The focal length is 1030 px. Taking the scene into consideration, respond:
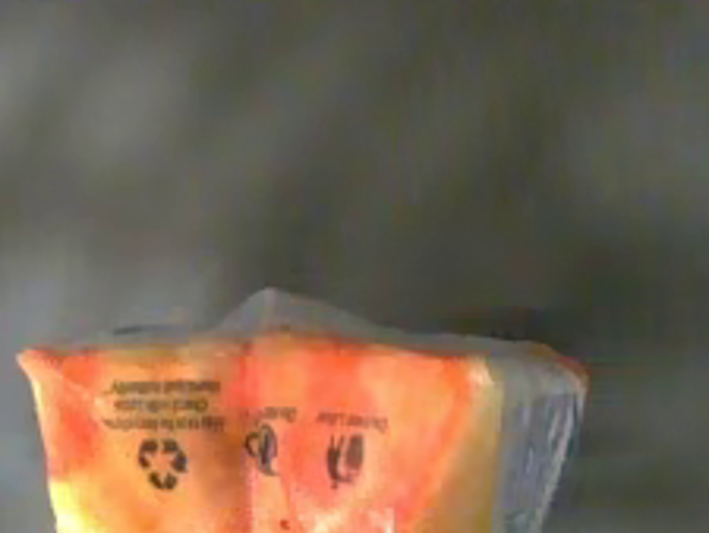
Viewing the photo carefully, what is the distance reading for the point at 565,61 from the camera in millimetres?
147

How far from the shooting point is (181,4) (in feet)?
0.516

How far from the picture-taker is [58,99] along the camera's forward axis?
0.163 metres

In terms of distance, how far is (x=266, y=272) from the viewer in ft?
0.521

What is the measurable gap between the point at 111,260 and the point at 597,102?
0.078 m

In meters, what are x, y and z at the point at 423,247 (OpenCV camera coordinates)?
(0.010, -0.003, 0.154)

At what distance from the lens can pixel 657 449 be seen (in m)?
0.149

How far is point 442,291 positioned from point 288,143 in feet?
0.105

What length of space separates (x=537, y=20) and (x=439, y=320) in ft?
0.147

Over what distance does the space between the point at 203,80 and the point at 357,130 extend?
0.025 meters

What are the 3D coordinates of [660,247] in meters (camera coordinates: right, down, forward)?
(0.044, -0.003, 0.146)

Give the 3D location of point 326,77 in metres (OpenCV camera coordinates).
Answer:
(-0.004, -0.027, 0.154)

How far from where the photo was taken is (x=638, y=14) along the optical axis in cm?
14.4

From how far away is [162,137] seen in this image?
0.525 ft

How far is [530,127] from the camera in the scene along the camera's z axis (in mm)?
148

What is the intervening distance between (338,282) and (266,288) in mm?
11

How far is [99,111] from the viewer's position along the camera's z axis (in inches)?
6.37
